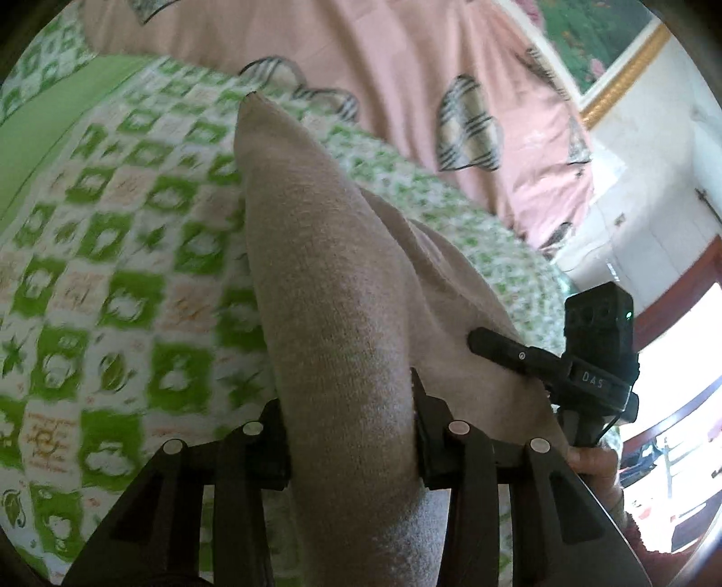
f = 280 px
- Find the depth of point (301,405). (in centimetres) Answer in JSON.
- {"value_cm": 8.1}
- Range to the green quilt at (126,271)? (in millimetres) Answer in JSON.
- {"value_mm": 141}
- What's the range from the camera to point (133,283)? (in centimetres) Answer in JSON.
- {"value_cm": 14.1}
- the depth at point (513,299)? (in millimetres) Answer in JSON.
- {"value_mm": 444}
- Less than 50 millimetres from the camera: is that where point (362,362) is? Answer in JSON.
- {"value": false}
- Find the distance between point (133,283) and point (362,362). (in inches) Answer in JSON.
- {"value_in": 6.4}
